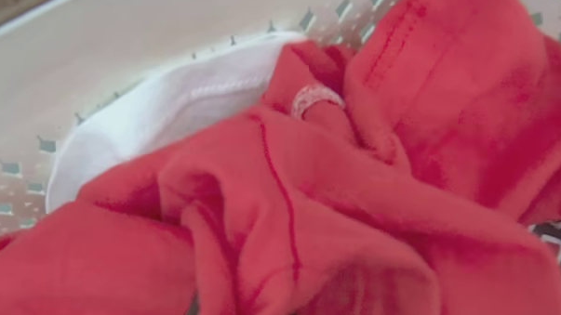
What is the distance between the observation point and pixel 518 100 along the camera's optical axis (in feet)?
0.478

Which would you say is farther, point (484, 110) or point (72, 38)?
point (484, 110)

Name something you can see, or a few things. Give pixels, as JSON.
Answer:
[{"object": "red clothing", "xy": [306, 258]}]

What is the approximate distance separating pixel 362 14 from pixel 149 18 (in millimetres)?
64

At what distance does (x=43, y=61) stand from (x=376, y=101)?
86 millimetres

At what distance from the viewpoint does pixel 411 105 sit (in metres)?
0.136

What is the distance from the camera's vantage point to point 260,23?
134mm

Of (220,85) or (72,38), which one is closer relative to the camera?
(72,38)

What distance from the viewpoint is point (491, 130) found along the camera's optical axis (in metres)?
0.147

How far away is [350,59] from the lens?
0.132 metres

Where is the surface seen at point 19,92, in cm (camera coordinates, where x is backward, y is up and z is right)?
(-10.7, 1.6, -6.3)

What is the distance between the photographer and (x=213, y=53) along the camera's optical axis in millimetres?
132

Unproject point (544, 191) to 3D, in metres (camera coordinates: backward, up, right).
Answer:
(-0.149, -0.011, 0.084)

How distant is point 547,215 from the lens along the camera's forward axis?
0.493 ft

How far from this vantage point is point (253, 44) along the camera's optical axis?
13.3cm

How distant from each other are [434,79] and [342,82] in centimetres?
2.7

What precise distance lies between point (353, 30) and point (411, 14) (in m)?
0.019
